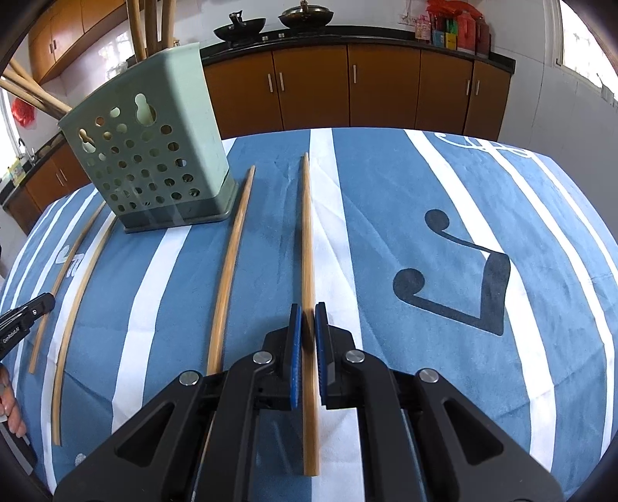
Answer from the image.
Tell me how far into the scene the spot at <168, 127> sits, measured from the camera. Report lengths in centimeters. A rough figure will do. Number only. 12
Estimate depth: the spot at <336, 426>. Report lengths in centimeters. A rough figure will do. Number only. 9
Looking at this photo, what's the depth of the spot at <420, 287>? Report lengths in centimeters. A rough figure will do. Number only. 13
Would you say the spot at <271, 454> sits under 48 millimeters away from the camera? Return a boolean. false
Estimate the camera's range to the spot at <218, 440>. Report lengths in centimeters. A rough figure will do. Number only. 4
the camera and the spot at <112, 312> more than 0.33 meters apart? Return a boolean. false
